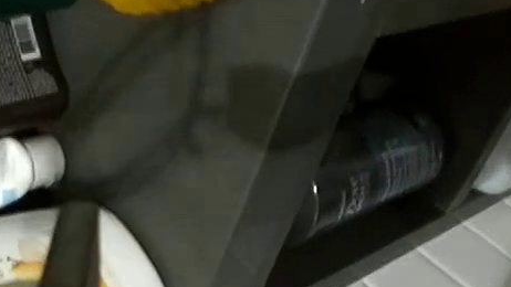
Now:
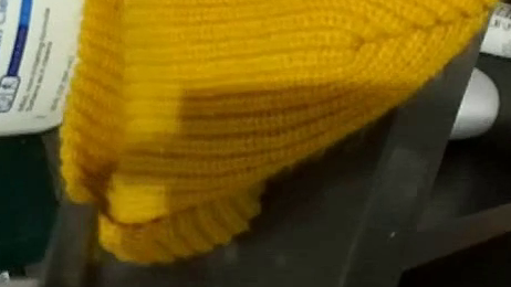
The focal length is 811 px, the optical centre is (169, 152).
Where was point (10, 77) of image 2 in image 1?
out of view
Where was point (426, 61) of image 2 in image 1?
out of view
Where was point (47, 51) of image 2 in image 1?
out of view
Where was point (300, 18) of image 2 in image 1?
out of view
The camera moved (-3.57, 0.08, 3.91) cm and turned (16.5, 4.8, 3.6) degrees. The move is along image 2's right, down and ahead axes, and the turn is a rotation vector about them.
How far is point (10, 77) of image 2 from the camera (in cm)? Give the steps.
In image 1: out of view, so can't triangulate
Depth ≈ 33.7 cm
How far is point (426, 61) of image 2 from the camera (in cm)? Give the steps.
In image 1: out of view, so can't triangulate
Depth ≈ 24.6 cm
